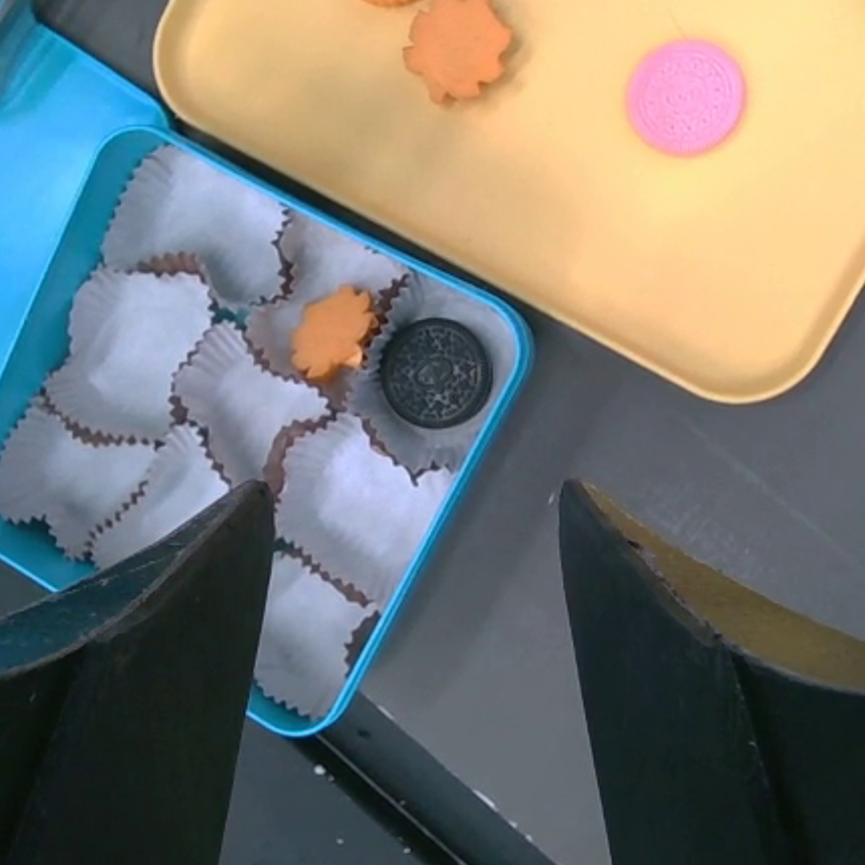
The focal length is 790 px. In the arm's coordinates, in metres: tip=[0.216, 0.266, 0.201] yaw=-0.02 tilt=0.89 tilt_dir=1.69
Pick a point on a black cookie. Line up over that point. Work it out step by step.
Black cookie: at (437, 373)
Going straight down, the gripper lands at: (484, 449)
Error right in the picture ~ -0.024 m
Error up in the picture ~ 0.029 m
Picture right, in the arm's axes = (cos(yaw), sin(yaw)) = (cos(-0.02), sin(-0.02)) = (1.000, -0.020)
Picture up, in the arm's axes = (-sin(yaw), cos(yaw)) = (0.020, 1.000)
Move = error right * picture right + error up * picture up = -0.024 * (1.000, -0.020) + 0.029 * (0.020, 1.000) = (-0.023, 0.029) m
Target = tip + move = (0.216, 0.266) + (-0.023, 0.029) = (0.193, 0.295) m
Length of the move = sqrt((-0.023)**2 + 0.029**2) = 0.037 m
Lined up to begin with (within 0.02 m)? 0.037 >= 0.02, so no
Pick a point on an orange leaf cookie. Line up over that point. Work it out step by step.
Orange leaf cookie: at (459, 37)
Going straight down, the gripper lands at: (484, 449)
Error right in the picture ~ -0.014 m
Error up in the picture ~ 0.166 m
Picture right, in the arm's axes = (cos(yaw), sin(yaw)) = (cos(-0.02), sin(-0.02)) = (1.000, -0.020)
Picture up, in the arm's axes = (-sin(yaw), cos(yaw)) = (0.020, 1.000)
Move = error right * picture right + error up * picture up = -0.014 * (1.000, -0.020) + 0.166 * (0.020, 1.000) = (-0.011, 0.166) m
Target = tip + move = (0.216, 0.266) + (-0.011, 0.166) = (0.205, 0.432) m
Length of the move = sqrt((-0.011)**2 + 0.166**2) = 0.166 m
Lined up to begin with (within 0.02 m)? 0.166 >= 0.02, so no
